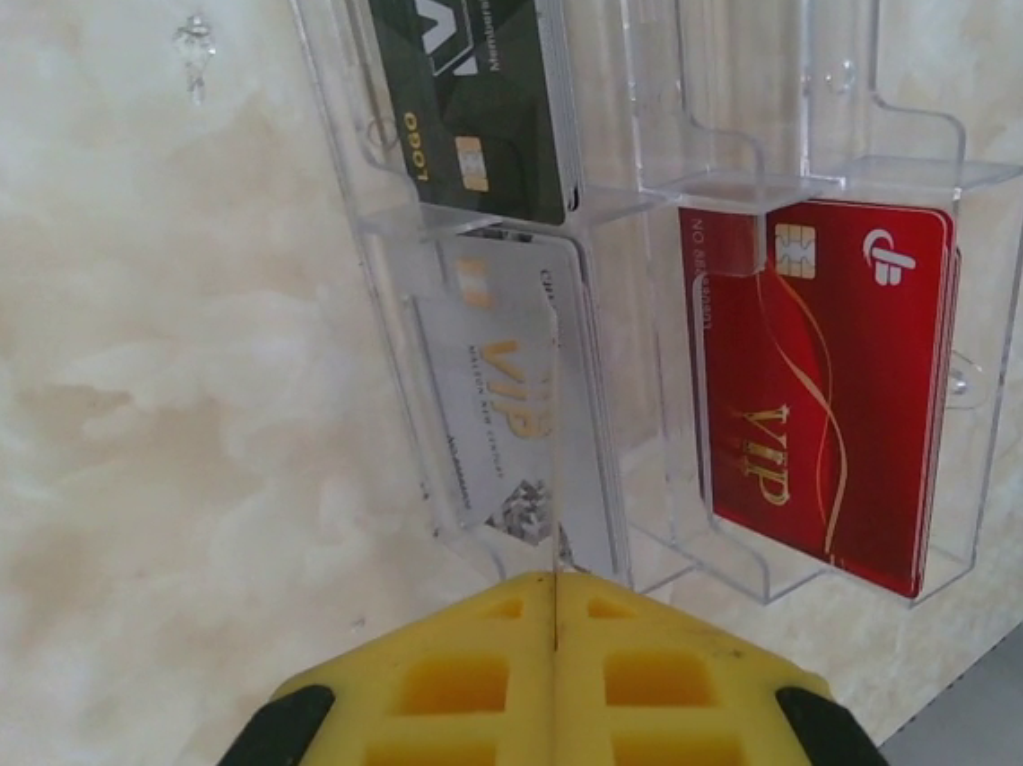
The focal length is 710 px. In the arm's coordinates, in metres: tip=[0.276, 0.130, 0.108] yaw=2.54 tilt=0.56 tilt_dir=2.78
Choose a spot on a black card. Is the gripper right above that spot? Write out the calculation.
Black card: at (463, 49)
Where the gripper would land: (342, 376)
Error right in the image ≈ 0.019 m
Error up in the image ≈ 0.073 m
Image right, in the arm's axes = (cos(yaw), sin(yaw)) = (cos(2.54), sin(2.54)) = (-0.824, 0.566)
Image up, in the arm's axes = (-sin(yaw), cos(yaw)) = (-0.566, -0.824)
Move = error right * image right + error up * image up = 0.019 * (-0.824, 0.566) + 0.073 * (-0.566, -0.824) = (-0.057, -0.049) m
New position = tip + move = (0.276, 0.130) + (-0.057, -0.049) = (0.219, 0.081) m
Distance to move = sqrt((-0.057)^2 + (-0.049)^2) = 0.075 m
Lined up (within 0.02 m)? 0.075 >= 0.02, so no
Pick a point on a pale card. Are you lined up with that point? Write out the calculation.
Pale card: at (508, 426)
Where the gripper would land: (342, 376)
Error right in the image ≈ 0.032 m
Error up in the image ≈ -0.012 m
Image right, in the arm's axes = (cos(yaw), sin(yaw)) = (cos(2.54), sin(2.54)) = (-0.824, 0.566)
Image up, in the arm's axes = (-sin(yaw), cos(yaw)) = (-0.566, -0.824)
Move = error right * image right + error up * image up = 0.032 * (-0.824, 0.566) + (-0.012) * (-0.566, -0.824) = (-0.020, 0.028) m
New position = tip + move = (0.276, 0.130) + (-0.020, 0.028) = (0.256, 0.158) m
Distance to move = sqrt((-0.020)^2 + 0.028^2) = 0.034 m
Lined up (within 0.02 m)? 0.034 >= 0.02, so no
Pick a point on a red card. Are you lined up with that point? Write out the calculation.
Red card: at (822, 390)
Where the gripper would land: (342, 376)
Error right in the image ≈ 0.080 m
Error up in the image ≈ 0.006 m
Image right, in the arm's axes = (cos(yaw), sin(yaw)) = (cos(2.54), sin(2.54)) = (-0.824, 0.566)
Image up, in the arm's axes = (-sin(yaw), cos(yaw)) = (-0.566, -0.824)
Move = error right * image right + error up * image up = 0.080 * (-0.824, 0.566) + 0.006 * (-0.566, -0.824) = (-0.069, 0.040) m
New position = tip + move = (0.276, 0.130) + (-0.069, 0.040) = (0.207, 0.170) m
Distance to move = sqrt((-0.069)^2 + 0.040^2) = 0.080 m
Lined up (within 0.02 m)? 0.080 >= 0.02, so no
